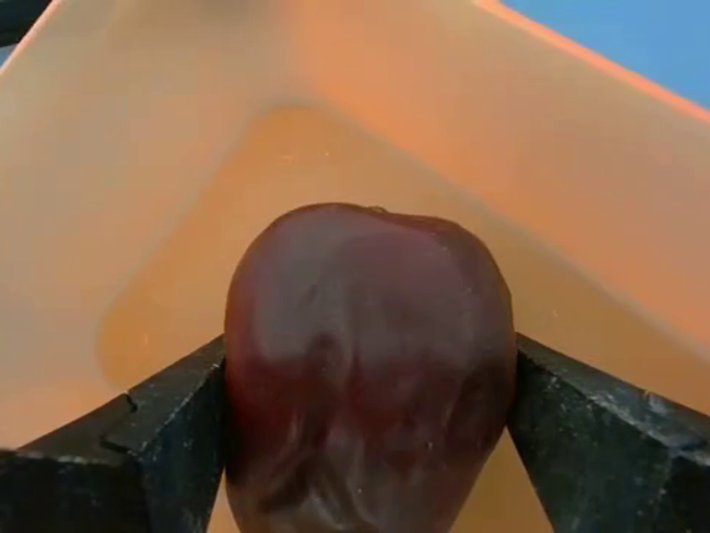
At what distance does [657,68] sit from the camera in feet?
0.455

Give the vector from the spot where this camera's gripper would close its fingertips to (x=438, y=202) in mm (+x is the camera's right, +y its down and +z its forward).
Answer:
(22, -37, 30)

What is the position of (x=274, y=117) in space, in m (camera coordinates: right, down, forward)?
(-0.026, -0.047, 0.150)

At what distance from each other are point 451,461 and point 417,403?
13 millimetres

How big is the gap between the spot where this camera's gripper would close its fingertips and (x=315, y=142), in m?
0.070

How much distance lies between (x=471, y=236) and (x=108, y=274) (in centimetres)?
11.1

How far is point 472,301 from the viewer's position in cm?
8.4

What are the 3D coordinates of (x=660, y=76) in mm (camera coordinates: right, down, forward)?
(84, -53, 138)

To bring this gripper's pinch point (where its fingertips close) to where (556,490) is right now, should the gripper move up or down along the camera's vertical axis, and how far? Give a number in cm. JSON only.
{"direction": "down", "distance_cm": 1.9}

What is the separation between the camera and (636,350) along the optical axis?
4.97 inches

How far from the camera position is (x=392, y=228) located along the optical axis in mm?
87

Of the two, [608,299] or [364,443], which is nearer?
[364,443]

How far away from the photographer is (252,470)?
8.3cm

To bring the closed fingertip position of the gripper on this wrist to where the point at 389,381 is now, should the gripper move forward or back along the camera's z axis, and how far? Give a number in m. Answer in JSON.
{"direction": "back", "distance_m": 0.030}

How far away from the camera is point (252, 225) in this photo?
14.5cm

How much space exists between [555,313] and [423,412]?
6.6 centimetres

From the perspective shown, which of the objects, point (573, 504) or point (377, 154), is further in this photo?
point (377, 154)

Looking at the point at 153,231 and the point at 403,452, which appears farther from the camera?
the point at 153,231

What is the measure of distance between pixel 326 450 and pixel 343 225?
0.127 ft

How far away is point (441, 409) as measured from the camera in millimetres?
81

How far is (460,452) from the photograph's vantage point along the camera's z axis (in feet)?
0.278

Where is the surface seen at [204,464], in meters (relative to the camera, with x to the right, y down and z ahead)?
(-0.026, 0.034, 0.079)

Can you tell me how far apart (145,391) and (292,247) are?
0.034 meters

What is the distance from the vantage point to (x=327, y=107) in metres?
0.147

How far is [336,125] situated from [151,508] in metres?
0.117
